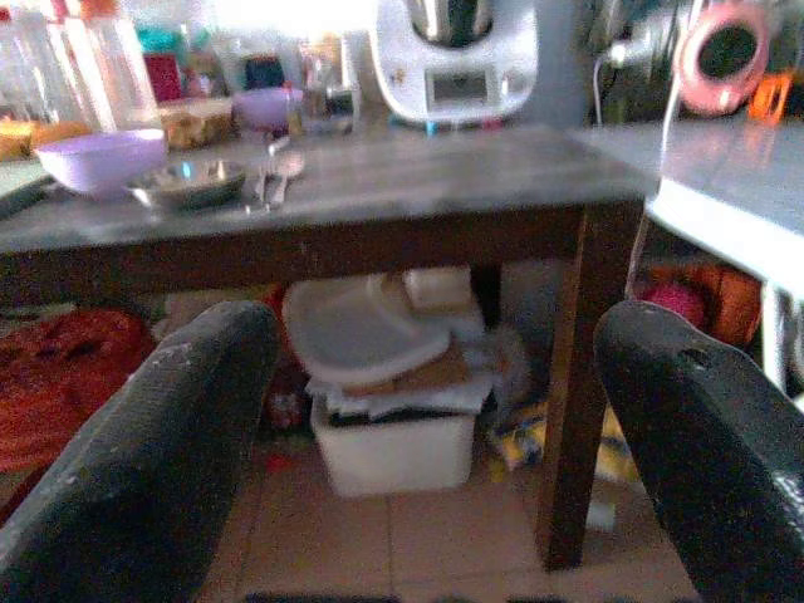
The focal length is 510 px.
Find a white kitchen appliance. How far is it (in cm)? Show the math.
Pixel: (479, 81)
Edges: (374, 62), (537, 62)
Apparent size = 537 - 374 = 163 px
True size ≈ 26.6 cm
Distance = focal length * true size / apparent size = 510 * 26.6 / 163 = 83.2 cm
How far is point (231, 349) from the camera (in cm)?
7.8
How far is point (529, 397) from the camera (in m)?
1.095
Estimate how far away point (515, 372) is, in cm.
103.2
